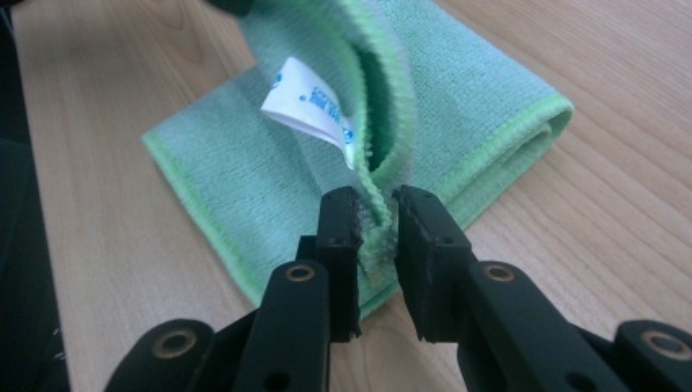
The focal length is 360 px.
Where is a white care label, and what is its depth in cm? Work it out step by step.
Location: (301, 102)
Edge pixels: (274, 82), (353, 132)
Apparent size = √((353 - 274)² + (132 - 82)²) = 93 px
Physical size ≈ 2.2 cm
Distance = focal length · physical size / apparent size = 360 · 2.2 / 93 = 8.5 cm
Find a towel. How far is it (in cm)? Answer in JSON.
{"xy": [457, 118], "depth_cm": 12.2}
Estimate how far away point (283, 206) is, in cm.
12.8
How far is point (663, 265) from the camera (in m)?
0.115
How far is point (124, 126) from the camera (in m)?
0.182
